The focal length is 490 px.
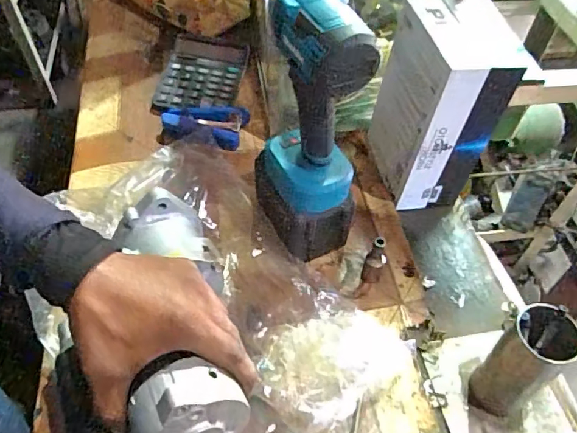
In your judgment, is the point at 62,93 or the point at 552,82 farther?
the point at 62,93

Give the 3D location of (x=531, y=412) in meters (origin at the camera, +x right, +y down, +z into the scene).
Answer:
(0.233, 0.188, 0.469)

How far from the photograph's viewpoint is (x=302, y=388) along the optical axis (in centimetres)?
46.2

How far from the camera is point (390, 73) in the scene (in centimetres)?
61.0

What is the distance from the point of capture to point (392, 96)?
60.4 centimetres

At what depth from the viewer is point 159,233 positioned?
1.494 feet

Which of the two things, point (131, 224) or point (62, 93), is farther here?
point (62, 93)

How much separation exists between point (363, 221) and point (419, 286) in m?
0.112

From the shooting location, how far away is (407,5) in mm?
523

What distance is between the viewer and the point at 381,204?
2.026 feet

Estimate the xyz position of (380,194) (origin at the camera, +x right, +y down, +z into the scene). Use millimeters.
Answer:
(118, -28, 625)

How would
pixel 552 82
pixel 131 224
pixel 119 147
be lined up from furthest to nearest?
pixel 552 82
pixel 119 147
pixel 131 224

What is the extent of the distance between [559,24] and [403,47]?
41.14 inches

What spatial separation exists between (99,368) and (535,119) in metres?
1.282

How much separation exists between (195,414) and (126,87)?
58.1cm

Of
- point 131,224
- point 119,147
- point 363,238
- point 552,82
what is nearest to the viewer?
point 131,224

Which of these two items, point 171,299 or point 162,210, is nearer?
point 171,299

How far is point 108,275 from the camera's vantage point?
34.8 cm

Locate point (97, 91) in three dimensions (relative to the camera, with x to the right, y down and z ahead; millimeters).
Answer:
(-298, -195, 753)

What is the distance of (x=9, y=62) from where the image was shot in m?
1.915

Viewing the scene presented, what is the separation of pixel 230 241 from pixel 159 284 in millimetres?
232

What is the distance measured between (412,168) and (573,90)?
64.0 centimetres

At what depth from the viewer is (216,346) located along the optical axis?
0.350 m
